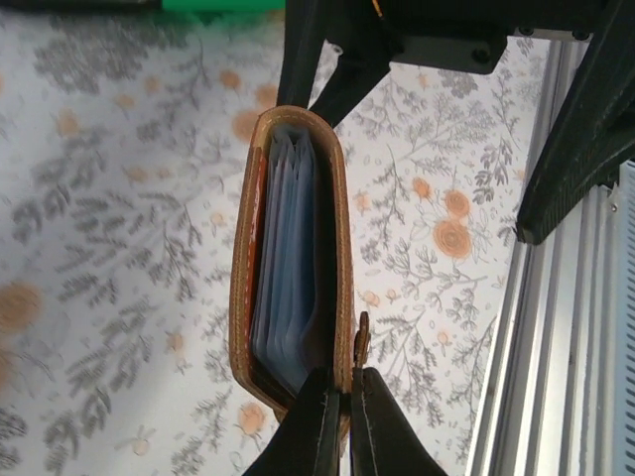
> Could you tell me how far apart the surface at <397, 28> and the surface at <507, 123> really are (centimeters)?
36 centimeters
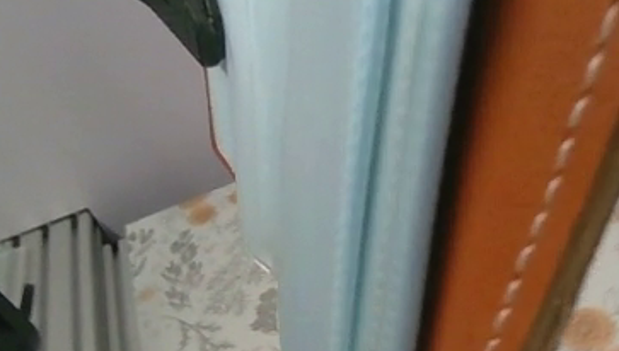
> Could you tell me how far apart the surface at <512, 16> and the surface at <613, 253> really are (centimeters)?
54 centimeters
